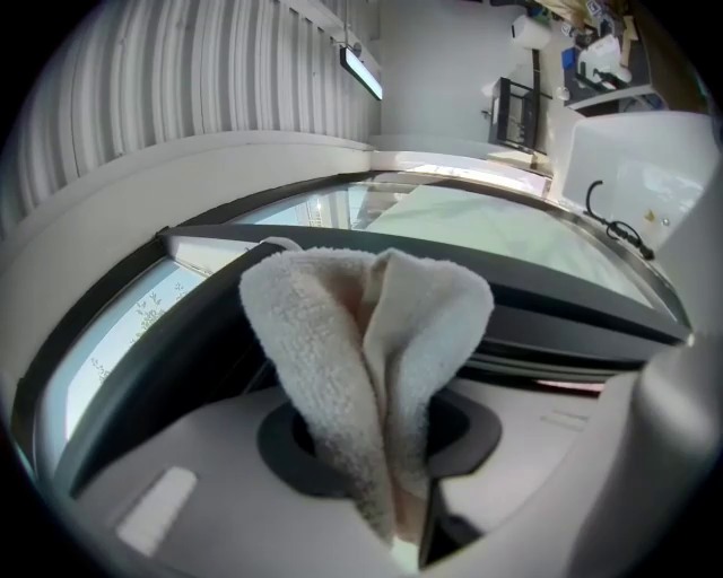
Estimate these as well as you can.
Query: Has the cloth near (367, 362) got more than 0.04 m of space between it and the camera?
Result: Yes.
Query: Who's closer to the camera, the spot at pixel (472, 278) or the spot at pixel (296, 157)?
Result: The spot at pixel (472, 278).
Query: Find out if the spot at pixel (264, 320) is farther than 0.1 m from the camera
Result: No.
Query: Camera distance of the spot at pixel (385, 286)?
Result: 0.074 m.
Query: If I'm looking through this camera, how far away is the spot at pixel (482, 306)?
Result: 0.074 m.
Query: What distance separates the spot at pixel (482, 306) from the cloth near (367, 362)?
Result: 0.061 m.
